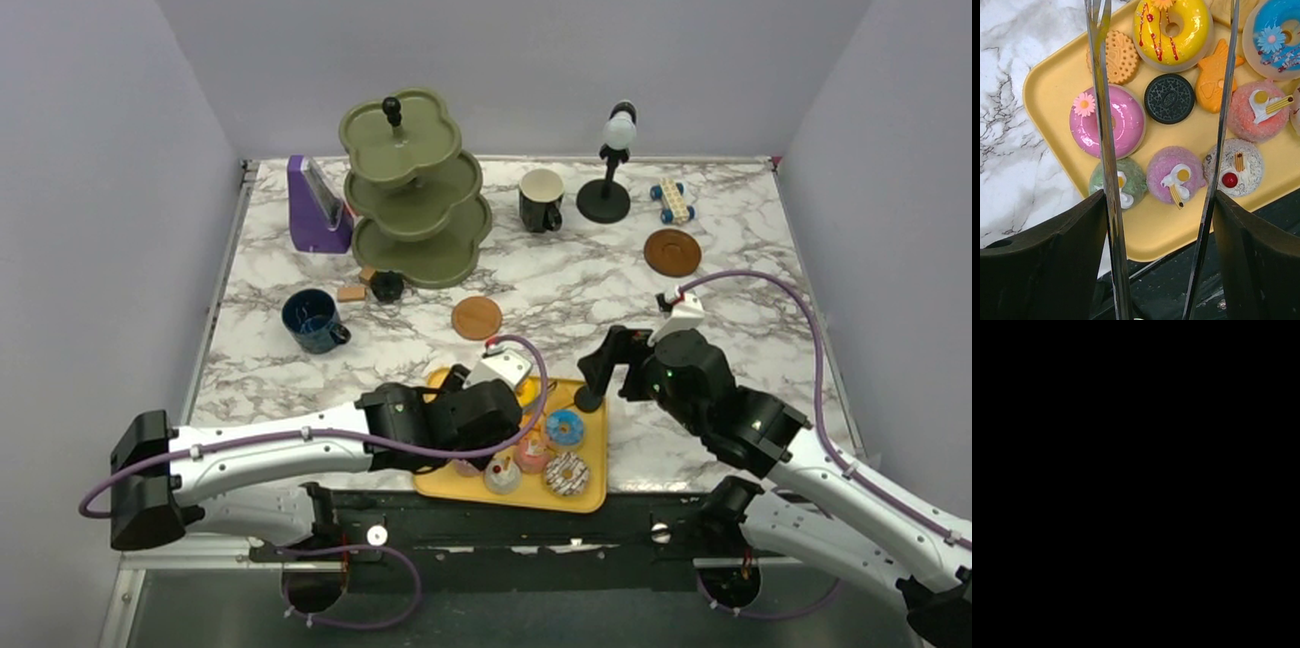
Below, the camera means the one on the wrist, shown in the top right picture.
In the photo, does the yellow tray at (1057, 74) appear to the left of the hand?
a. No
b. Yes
b. Yes
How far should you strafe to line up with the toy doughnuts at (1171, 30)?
0.6 cm right
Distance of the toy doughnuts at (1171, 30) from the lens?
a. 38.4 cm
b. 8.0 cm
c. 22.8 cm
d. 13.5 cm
c. 22.8 cm
